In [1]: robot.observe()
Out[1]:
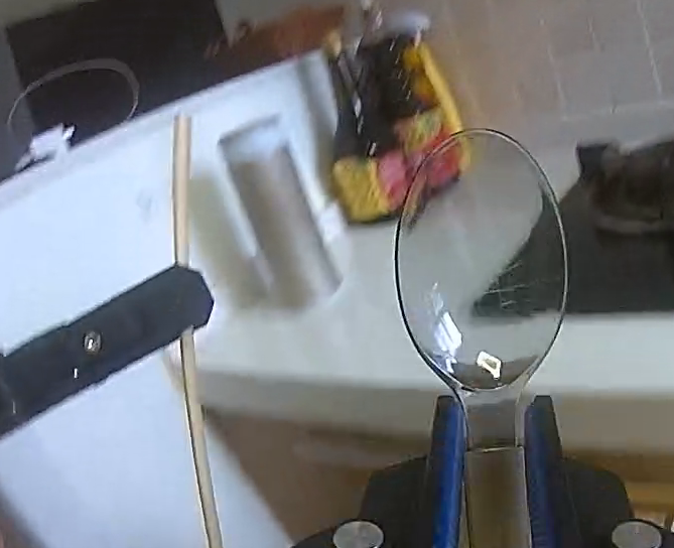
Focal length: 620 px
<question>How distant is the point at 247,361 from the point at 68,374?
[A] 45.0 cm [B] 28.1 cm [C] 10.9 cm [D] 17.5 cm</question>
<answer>[A]</answer>
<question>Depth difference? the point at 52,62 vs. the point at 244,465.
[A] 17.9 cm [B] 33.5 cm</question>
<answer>[A]</answer>
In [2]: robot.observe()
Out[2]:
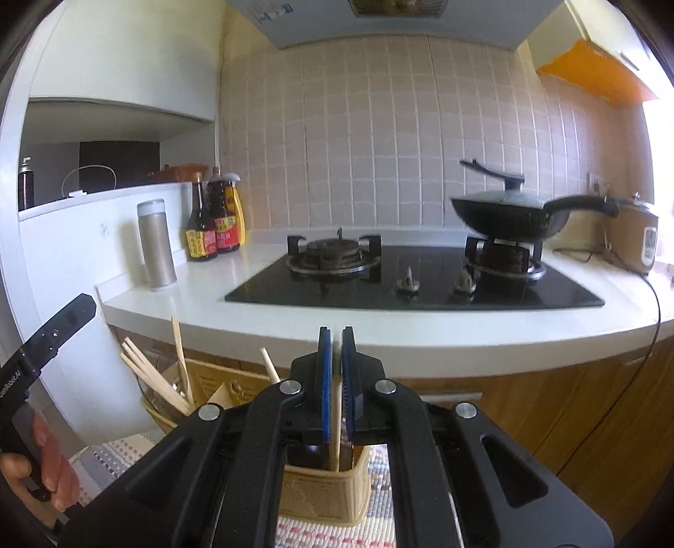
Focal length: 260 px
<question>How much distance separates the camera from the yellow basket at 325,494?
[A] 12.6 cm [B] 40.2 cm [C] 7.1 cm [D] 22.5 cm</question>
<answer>[A]</answer>
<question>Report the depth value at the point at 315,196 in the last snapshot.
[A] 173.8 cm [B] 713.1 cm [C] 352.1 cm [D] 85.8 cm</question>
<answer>[D]</answer>
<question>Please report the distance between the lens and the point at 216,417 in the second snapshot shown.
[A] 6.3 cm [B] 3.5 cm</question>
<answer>[A]</answer>
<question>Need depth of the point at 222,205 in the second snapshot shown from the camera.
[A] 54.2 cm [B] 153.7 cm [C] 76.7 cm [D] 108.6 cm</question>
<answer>[C]</answer>
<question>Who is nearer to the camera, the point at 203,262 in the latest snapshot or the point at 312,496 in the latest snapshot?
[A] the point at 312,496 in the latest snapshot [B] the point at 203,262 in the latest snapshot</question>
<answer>[A]</answer>
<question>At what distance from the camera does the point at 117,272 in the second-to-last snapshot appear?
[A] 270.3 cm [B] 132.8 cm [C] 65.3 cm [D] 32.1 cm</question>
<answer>[C]</answer>
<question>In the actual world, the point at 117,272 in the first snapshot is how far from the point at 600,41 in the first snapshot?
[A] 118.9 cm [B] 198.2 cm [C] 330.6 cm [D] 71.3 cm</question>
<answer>[D]</answer>
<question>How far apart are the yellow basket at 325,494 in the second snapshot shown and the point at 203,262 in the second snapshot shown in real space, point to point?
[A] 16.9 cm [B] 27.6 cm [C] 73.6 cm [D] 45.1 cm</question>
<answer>[C]</answer>
